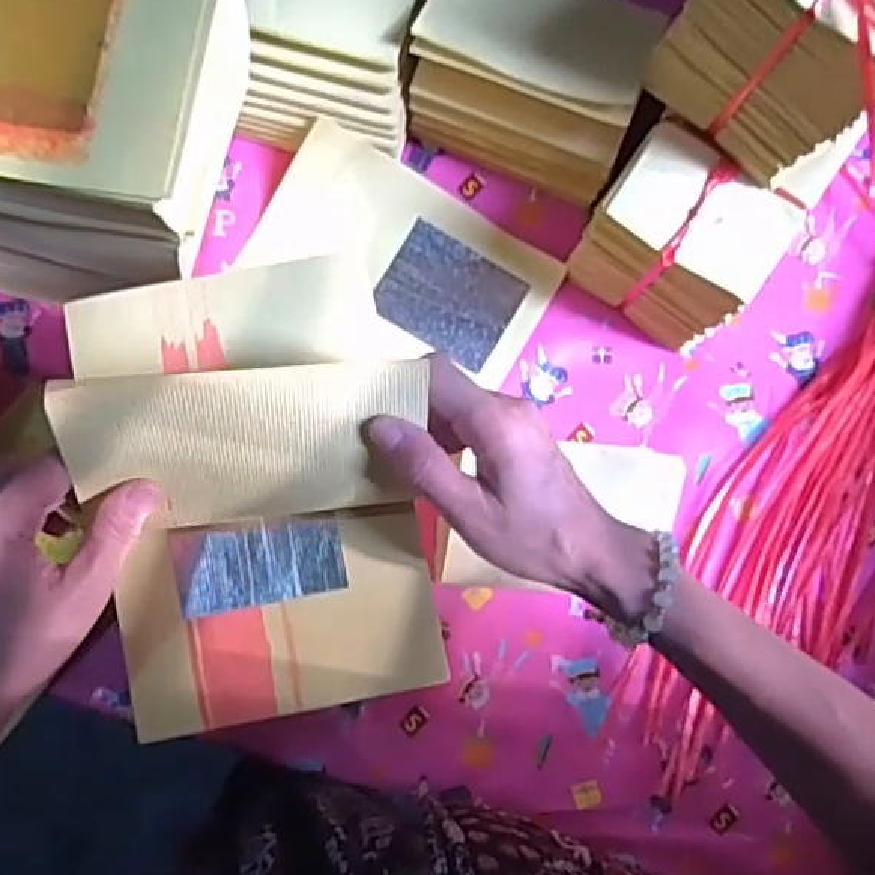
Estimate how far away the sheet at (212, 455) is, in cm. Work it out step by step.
Opposite edges: (54, 443), (429, 419)
Real size: about 17.0 cm
Size in pixels = sqrt((429 - 54)^2 + (443 - 419)^2) = 376 px
Focal length: about 840 px
Distance = focal length * real size / size in pixels = 840 * 17.0 / 376 = 38.0 cm
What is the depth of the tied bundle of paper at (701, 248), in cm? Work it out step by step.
Opposite edges: (713, 149), (604, 304)
Real size: about 14.0 cm
Size in pixels = sqrt((713 - 604)^2 + (304 - 149)^2) = 189 px
Distance = focal length * real size / size in pixels = 840 * 14.0 / 189 = 62.2 cm
